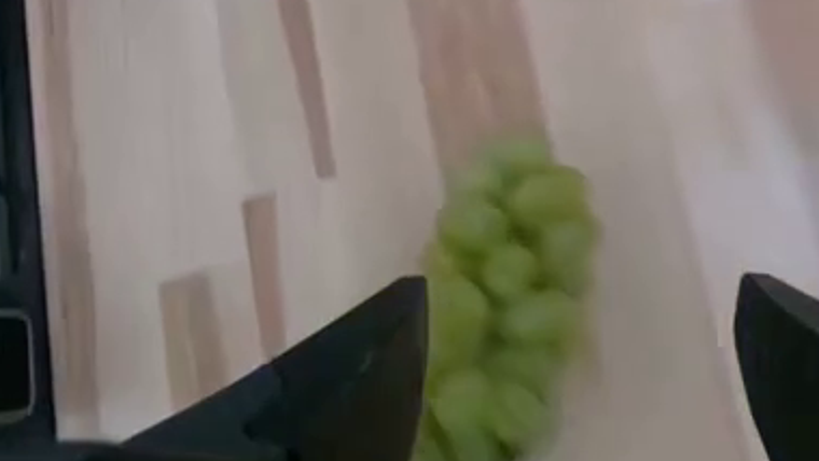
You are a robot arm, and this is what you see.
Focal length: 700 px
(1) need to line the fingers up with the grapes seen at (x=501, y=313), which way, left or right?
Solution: left
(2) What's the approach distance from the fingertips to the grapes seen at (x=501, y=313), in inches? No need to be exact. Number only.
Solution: 4
